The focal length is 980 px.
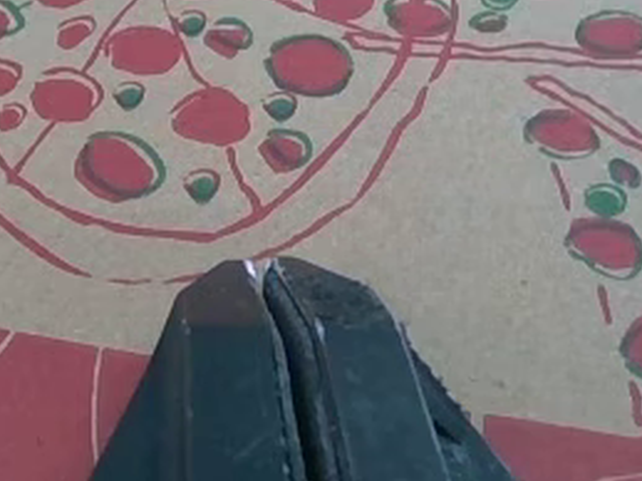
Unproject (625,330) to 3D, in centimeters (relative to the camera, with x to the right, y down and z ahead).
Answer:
(3.0, 0.9, 10.4)

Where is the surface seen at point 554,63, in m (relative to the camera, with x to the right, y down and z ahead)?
(0.028, -0.022, 0.124)

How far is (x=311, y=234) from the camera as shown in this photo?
11.2cm

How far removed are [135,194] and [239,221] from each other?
13 mm

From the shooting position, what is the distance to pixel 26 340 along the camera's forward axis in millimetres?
105

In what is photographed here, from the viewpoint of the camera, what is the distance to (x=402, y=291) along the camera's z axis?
107mm

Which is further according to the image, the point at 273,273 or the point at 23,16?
the point at 23,16

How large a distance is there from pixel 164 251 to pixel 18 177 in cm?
2.2

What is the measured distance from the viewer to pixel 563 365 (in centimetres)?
10.2

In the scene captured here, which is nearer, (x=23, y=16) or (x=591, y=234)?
(x=591, y=234)

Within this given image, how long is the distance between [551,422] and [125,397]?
0.138ft

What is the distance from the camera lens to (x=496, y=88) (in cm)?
12.2

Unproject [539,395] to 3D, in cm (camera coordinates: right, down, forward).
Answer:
(2.1, 1.5, 10.0)

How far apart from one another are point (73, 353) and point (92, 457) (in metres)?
0.012

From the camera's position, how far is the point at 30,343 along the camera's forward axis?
105mm

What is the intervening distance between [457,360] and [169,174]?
0.040 meters

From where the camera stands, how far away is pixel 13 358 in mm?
104

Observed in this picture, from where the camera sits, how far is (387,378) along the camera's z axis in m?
0.079

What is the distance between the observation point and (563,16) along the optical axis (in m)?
0.128

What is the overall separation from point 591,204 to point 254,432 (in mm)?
57
